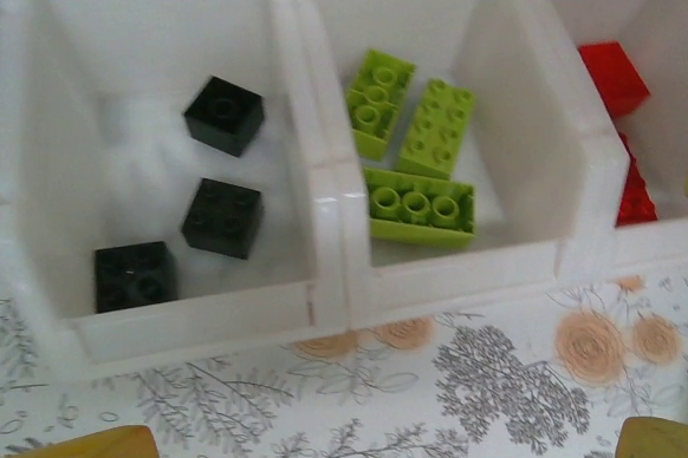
From the camera's view, can you rule out the red lego at column 622, row 87 being to the right of the lime green brick at column 429, row 151?
a. yes
b. no
-> b
Suppose the red lego at column 622, row 87 stays put and the lime green brick at column 429, row 151 gets nudged away from it. Seen from the camera, does the lime green brick at column 429, row 151 slide left or right?
a. right
b. left
-> b
